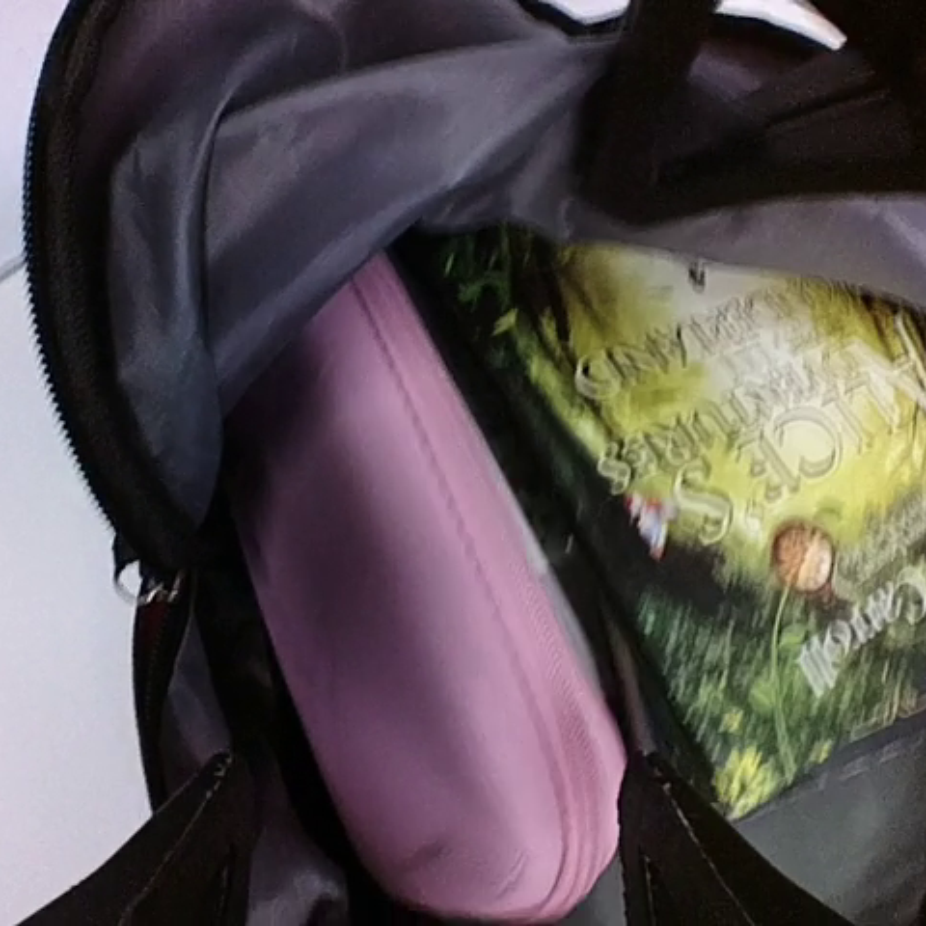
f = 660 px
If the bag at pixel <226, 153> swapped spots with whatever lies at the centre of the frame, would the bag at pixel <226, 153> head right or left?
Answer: Right.
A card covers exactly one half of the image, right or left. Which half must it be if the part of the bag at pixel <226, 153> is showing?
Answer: Right.
